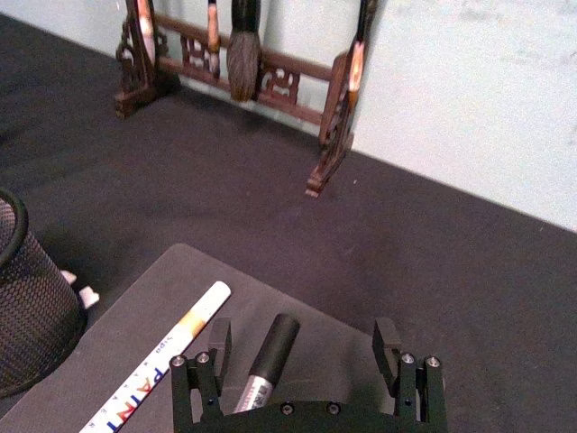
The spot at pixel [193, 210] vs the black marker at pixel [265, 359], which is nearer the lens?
I'd say the black marker at pixel [265, 359].
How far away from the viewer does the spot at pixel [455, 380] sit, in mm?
Somewhere near 239 millimetres.
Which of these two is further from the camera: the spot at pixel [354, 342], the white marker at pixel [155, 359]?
My answer is the spot at pixel [354, 342].
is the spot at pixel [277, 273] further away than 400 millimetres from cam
No.
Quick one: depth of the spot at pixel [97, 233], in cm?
That's 29.9 centimetres.
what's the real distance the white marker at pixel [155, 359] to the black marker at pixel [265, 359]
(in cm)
Somewhere around 6.7 centimetres.
